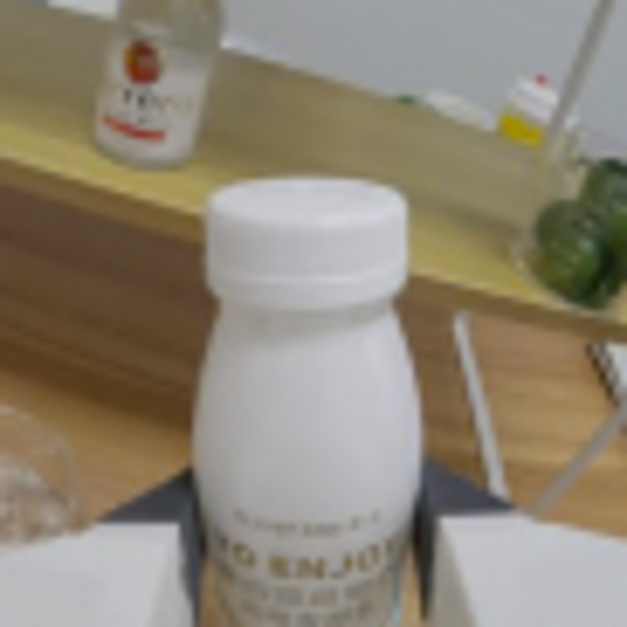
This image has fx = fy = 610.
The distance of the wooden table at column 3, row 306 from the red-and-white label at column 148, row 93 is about 219 millimetres.
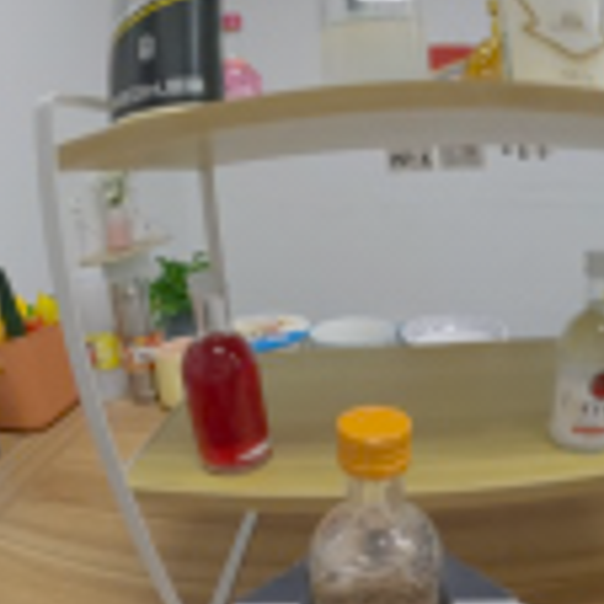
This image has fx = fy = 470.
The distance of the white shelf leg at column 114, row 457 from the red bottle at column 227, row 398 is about 68 millimetres.
